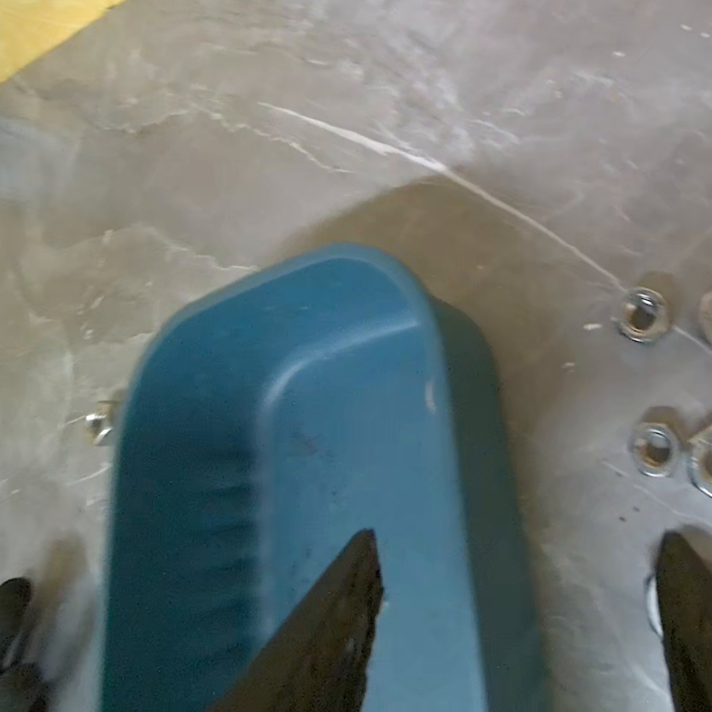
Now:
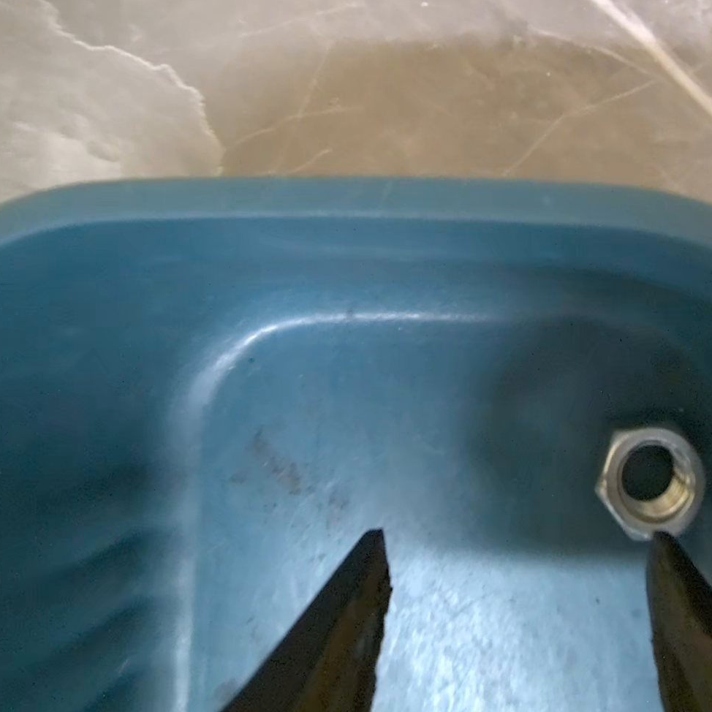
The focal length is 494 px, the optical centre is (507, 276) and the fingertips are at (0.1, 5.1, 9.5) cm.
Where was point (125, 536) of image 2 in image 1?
[240, 483]
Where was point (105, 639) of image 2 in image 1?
[234, 534]
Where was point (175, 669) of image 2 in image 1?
[267, 559]
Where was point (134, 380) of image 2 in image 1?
[236, 406]
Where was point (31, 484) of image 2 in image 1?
[195, 445]
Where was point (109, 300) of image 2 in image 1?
[212, 358]
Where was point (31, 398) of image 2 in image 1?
[191, 405]
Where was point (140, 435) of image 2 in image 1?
[242, 436]
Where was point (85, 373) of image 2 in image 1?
[213, 399]
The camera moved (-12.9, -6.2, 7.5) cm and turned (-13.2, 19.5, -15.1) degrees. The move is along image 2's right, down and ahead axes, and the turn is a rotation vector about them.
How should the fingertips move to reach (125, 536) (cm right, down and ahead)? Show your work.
Match in image 1: (240, 483)
Lens distortion: small
Without the rotation = (240, 483) rotated by (13.2, -19.5, 15.1) degrees = (-56, 284)
Parallax in y = 284 - 536 = -252 px
Pixels from centre = 284 - 276 = 8 px
Depth = (focal length * move down - pixels from centre * move ahead) / parallax = (494 * (-6.2) - 8 * 7.5) / (-252) = (-3062.8 - 60) / (-252) = -3122.8 / (-252) = 12.4 cm
Right of the camera: about -9.7 cm
Down from the camera: about 6.1 cm
From the fingertips = (right, down, depth) - fingertips = (-9.7, 6.1, 12.4) - (0.1, 5.1, 9.5) = (-9.8, 1.0, 2.9) cm
Between the fingers? no
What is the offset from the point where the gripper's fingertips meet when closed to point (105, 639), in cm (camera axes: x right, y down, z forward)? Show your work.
Match in image 1: (234, 534)
Lens distortion: small
Without the rotation = (234, 534) rotated by (13.2, -19.5, 15.1) degrees = (-72, 341)
Parallax in y = 341 - 639 = -298 px
Pixels from centre = 341 - 276 = 65 px
Depth = (focal length * move down - pixels from centre * move ahead) / parallax = (494 * (-6.2) - 65 * 7.5) / (-298) = (-3062.8 - 487.5) / (-298) = -3550.3 / (-298) = 11.9 cm
Right of the camera: about -9.8 cm
Down from the camera: about 8.2 cm
From the fingertips = (right, down, depth) - fingertips = (-9.8, 8.2, 11.9) - (0.1, 5.1, 9.5) = (-9.9, 3.1, 2.4) cm
Between the fingers? no
